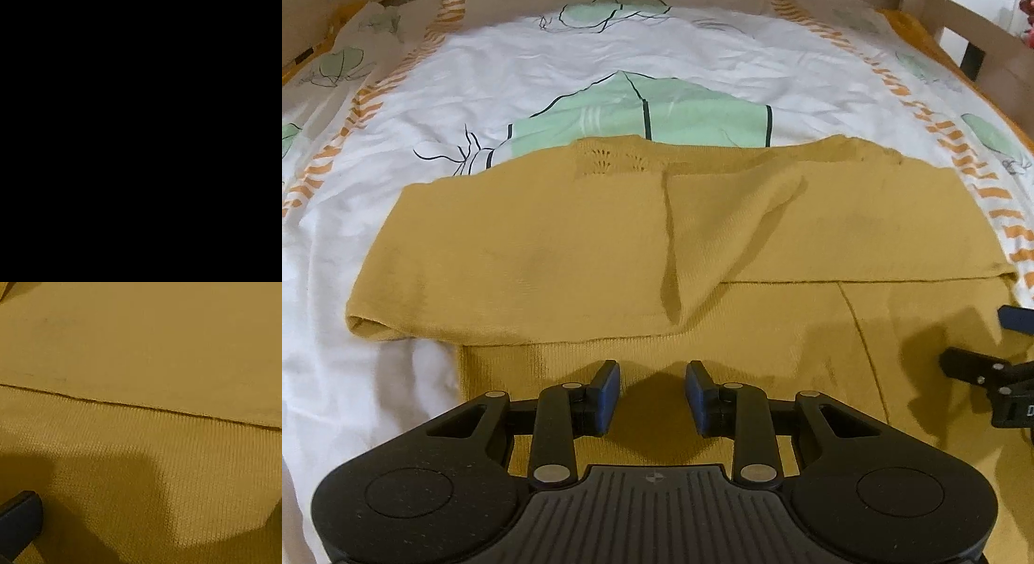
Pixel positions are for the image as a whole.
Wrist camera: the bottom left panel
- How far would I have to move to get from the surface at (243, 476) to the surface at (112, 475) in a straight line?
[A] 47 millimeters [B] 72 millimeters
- [A] 47 millimeters
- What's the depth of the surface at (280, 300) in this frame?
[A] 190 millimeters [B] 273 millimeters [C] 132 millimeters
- [A] 190 millimeters
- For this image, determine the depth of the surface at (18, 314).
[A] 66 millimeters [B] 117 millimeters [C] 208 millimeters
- [C] 208 millimeters
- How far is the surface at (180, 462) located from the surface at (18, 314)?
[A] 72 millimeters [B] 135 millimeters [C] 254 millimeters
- [B] 135 millimeters
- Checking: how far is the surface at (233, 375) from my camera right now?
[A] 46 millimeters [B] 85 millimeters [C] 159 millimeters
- [C] 159 millimeters
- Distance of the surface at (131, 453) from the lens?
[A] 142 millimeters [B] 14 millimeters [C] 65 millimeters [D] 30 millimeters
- [A] 142 millimeters
